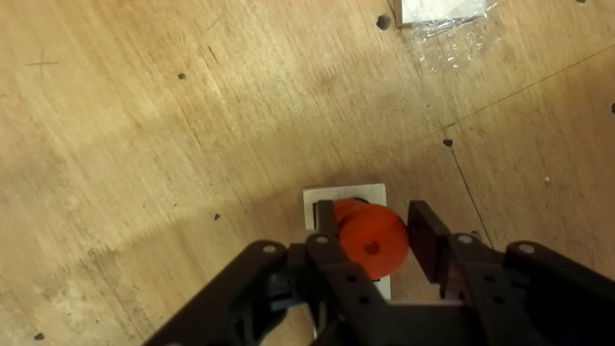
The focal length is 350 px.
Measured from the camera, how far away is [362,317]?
81 millimetres

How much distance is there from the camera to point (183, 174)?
0.753 ft

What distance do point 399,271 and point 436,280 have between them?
0.381 ft

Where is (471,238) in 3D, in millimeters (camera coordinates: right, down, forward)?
(58, 23, 127)

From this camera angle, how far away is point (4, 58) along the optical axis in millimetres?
215

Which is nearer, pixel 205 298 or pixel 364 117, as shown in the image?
pixel 205 298

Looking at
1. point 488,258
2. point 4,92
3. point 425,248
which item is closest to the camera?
point 488,258

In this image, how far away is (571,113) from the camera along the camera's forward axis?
0.241 metres

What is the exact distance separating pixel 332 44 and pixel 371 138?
0.215 ft

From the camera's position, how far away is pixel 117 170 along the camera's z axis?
227mm

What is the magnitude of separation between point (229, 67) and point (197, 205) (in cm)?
9.2

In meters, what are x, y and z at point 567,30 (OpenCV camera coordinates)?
(0.171, -0.096, 0.234)

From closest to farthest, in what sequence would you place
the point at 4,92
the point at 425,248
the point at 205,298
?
the point at 205,298 → the point at 425,248 → the point at 4,92

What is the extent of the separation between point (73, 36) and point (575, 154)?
33.8 centimetres

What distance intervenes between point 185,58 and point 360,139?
123 mm

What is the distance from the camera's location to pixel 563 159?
0.803 ft

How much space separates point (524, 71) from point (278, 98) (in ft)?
0.542

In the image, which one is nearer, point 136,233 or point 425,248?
point 425,248

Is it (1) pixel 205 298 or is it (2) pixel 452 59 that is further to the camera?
(2) pixel 452 59

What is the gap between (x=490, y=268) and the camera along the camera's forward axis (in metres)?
0.101

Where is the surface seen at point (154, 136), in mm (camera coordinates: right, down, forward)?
(-99, -25, 226)

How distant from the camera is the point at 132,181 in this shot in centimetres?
22.8

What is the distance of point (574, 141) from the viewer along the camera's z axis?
24.4cm
